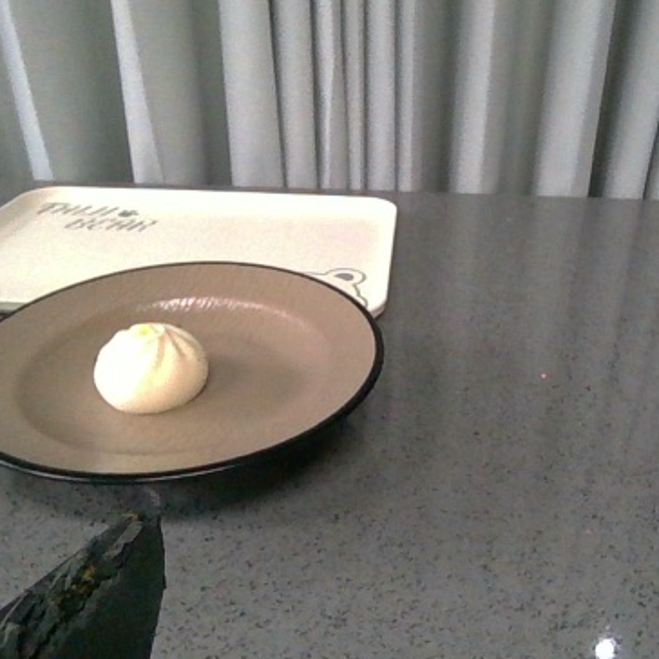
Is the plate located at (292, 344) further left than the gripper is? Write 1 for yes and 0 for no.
1
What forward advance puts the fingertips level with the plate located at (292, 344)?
Approx. 30.8 cm
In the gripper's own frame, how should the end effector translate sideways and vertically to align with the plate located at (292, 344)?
Left: 6.3 cm, down: 13.4 cm
